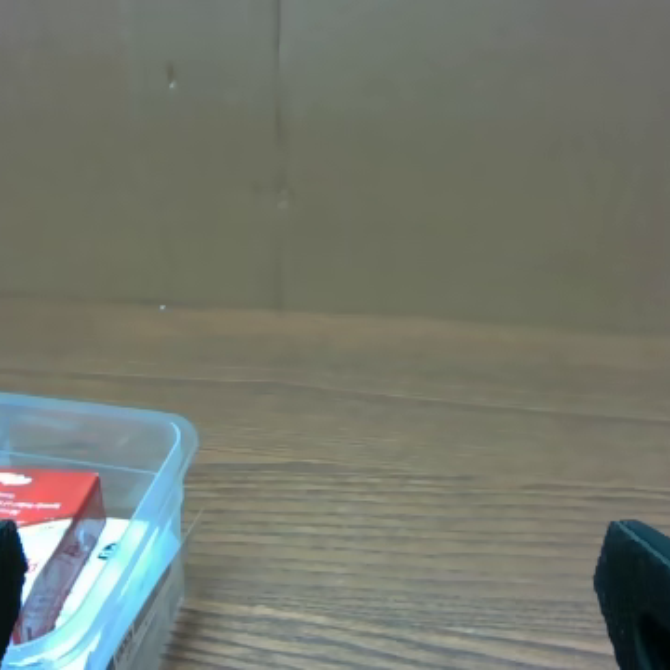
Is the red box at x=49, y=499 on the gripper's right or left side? Left.
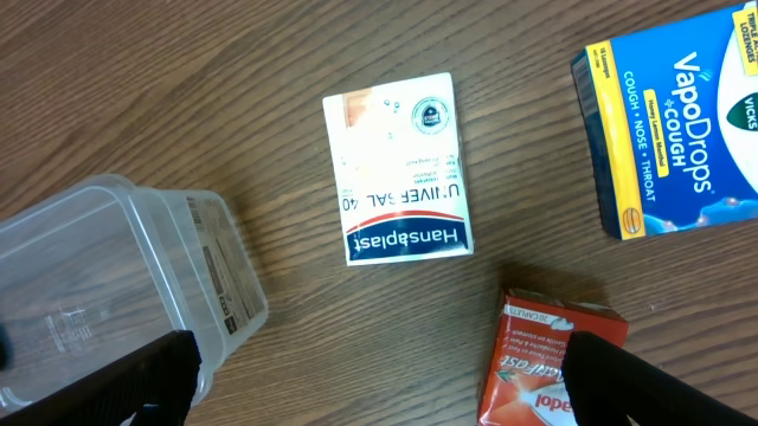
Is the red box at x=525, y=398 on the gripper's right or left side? Right.
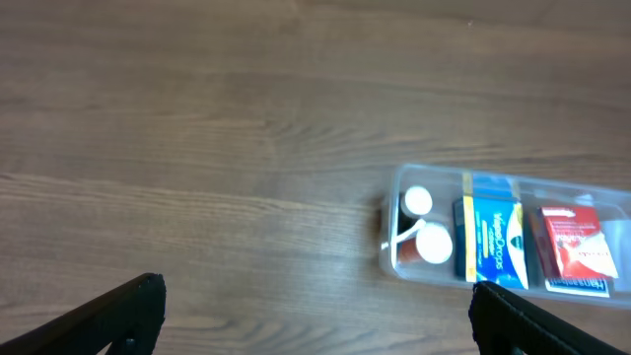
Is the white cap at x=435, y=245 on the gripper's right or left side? Right.
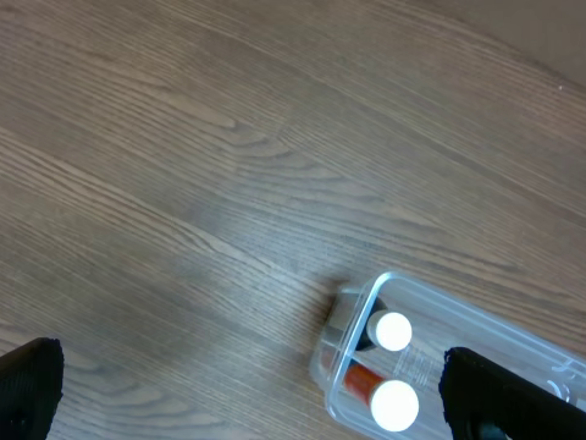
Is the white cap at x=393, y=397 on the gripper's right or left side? Right.
